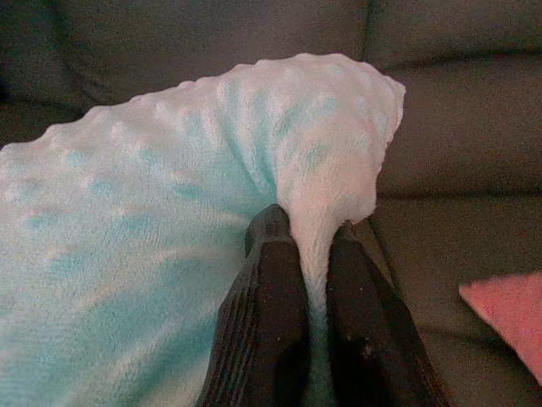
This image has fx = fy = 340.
So how far away from us is the point at 366,130 in this picture (centimeters)? Digits only.
=> 10.7
Which has more distance from the camera: the point at 192,169 or the point at 257,269?
=> point at 192,169
The point at 507,284 is how far from the camera (centimeters)? Digits only.
=> 43.8
Is the point at 389,120 nearer than 9cm to the camera or not?
=> no
From this vantage point, how far off is the point at 171,370 (centimeters)? Digits only.
=> 7.5
What depth does the camera see the point at 92,266 at (centimeters)? Digits only.
=> 8.3
